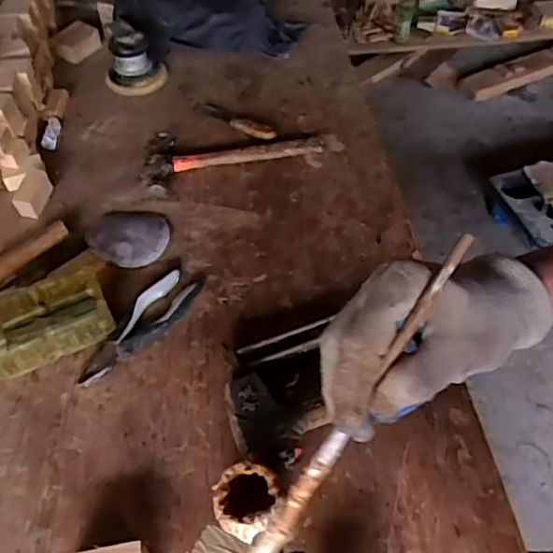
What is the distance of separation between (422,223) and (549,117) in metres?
0.69

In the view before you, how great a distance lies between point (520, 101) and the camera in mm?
2144

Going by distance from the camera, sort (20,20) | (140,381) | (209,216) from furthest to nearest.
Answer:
(20,20) > (209,216) > (140,381)

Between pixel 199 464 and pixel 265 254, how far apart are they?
0.31m

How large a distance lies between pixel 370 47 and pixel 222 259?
64.53 inches

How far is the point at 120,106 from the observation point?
101.6 centimetres

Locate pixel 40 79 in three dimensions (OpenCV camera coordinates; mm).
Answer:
(-422, -352, 1005)

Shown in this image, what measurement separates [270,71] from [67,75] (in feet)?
1.26

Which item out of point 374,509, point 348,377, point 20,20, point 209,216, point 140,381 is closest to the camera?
point 348,377

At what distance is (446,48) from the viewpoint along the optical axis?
2.15m

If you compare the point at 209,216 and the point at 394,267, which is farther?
the point at 209,216

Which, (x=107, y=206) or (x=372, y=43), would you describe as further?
(x=372, y=43)

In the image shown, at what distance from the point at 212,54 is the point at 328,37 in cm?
23.3

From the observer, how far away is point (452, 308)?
1.085ft

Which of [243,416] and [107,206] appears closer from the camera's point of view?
[243,416]

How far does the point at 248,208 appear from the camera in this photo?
2.867 feet

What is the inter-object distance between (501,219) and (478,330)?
5.019 feet

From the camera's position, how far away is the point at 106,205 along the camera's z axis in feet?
2.86

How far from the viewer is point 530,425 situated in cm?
142.2

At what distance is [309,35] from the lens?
1114mm

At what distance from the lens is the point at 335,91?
1.04m

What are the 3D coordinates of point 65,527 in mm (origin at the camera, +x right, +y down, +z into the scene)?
(-225, 268, 600)

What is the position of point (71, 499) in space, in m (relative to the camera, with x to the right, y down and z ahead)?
(-0.225, 0.244, 0.617)
